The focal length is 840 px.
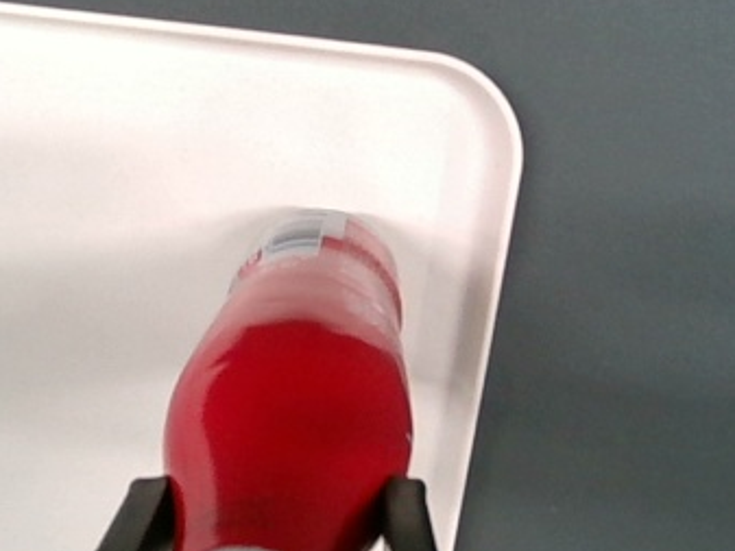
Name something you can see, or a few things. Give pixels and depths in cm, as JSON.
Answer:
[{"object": "coke bottle", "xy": [293, 432], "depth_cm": 14.8}]

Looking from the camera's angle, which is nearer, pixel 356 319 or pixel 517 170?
pixel 356 319

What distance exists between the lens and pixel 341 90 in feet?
0.92

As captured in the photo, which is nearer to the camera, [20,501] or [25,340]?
[25,340]

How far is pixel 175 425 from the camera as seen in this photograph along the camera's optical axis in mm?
164

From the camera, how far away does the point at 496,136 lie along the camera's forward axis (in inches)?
11.20

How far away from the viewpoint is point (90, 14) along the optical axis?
0.898 feet

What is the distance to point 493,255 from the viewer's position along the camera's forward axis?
0.30 meters

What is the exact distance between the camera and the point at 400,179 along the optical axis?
0.953 feet

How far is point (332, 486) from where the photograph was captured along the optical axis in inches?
5.59

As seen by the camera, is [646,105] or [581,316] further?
[581,316]

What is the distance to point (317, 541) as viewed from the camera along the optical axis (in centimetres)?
13.2

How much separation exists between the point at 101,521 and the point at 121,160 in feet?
0.48

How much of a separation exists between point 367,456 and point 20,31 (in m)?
0.21

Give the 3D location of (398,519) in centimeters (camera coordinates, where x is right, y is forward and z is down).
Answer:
(0.5, 13.2, 3.8)

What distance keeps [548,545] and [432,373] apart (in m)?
0.09

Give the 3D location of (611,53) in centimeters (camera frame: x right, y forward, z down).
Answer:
(8.1, 28.0, -7.4)

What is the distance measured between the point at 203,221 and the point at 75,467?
114mm
